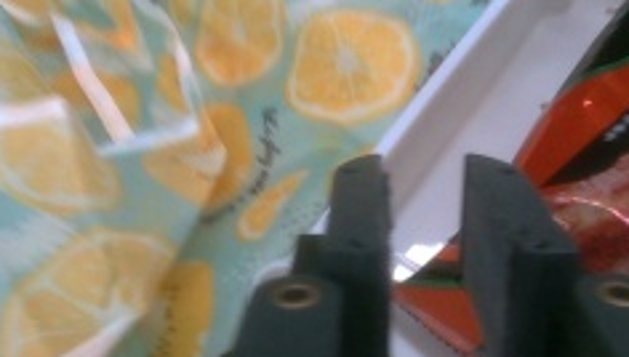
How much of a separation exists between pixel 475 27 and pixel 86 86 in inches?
5.84

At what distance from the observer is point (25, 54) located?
0.734ft

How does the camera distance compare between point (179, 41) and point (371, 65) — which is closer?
point (371, 65)

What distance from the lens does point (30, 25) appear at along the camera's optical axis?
0.838 feet

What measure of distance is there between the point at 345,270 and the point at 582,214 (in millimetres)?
79

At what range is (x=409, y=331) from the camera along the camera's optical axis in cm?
17.7

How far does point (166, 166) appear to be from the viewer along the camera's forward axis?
0.193 meters

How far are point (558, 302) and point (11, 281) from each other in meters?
0.135

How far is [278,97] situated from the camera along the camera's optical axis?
215 millimetres

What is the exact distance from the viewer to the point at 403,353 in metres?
0.174

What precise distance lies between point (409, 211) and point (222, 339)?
0.073m

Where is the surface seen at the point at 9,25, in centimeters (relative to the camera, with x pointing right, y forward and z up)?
(-11.6, 23.1, 5.9)

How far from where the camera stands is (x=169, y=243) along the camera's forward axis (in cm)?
17.5

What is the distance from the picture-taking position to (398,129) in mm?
172

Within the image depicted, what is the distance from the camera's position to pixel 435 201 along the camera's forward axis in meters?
0.197

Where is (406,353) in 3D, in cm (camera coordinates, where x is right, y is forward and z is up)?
(2.8, 17.4, -5.3)

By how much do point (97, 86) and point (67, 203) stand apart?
0.268ft

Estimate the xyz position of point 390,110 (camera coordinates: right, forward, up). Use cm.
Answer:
(2.6, 19.6, 2.3)

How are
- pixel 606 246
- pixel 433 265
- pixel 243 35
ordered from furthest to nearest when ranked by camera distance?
1. pixel 243 35
2. pixel 433 265
3. pixel 606 246

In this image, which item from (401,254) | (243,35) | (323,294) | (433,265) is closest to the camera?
(323,294)

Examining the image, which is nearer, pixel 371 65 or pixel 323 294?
pixel 323 294

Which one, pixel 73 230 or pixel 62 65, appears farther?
pixel 62 65

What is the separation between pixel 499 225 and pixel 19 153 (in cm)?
14.0
